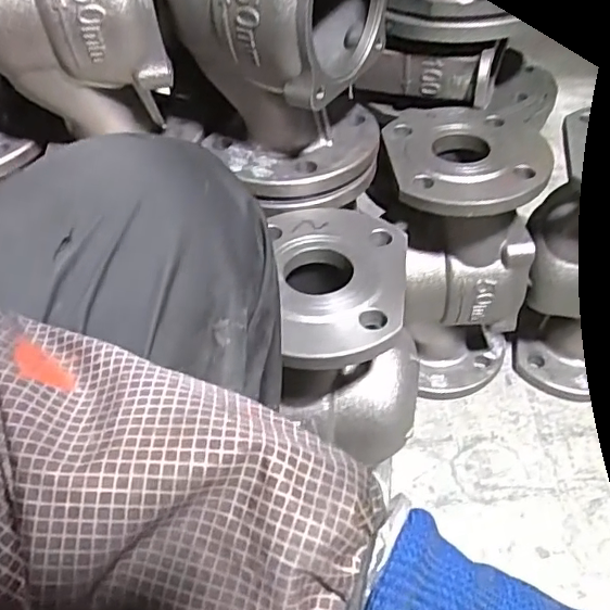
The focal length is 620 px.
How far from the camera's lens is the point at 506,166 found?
52.4 cm

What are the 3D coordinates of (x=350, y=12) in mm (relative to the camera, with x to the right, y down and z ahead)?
(36, -235, 501)

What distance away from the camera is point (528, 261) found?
0.579 metres

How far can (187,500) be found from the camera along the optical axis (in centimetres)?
16.1

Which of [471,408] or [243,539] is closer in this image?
[243,539]

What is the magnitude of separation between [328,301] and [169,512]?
0.282 meters

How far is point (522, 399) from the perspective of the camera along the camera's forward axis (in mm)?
685

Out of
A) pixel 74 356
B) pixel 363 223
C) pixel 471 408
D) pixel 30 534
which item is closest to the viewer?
pixel 30 534

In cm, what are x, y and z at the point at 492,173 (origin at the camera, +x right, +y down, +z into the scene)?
(15.5, -10.9, 51.7)

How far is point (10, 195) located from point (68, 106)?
311 mm

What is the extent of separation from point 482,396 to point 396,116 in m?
0.318

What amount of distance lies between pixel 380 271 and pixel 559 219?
0.746ft

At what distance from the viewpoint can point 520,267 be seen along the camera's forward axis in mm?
579

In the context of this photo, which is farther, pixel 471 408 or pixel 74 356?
pixel 471 408

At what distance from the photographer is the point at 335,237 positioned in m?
0.475

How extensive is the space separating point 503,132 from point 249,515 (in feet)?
1.641

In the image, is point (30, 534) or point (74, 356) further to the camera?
point (74, 356)

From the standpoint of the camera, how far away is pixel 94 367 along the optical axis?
0.190 metres

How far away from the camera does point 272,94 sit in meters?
0.477

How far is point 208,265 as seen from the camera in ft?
0.774

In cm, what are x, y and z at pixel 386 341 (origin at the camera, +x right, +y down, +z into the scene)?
(5.4, 2.4, 41.2)

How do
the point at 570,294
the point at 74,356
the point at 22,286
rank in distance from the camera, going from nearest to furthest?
the point at 74,356 < the point at 22,286 < the point at 570,294

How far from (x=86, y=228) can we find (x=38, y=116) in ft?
1.376
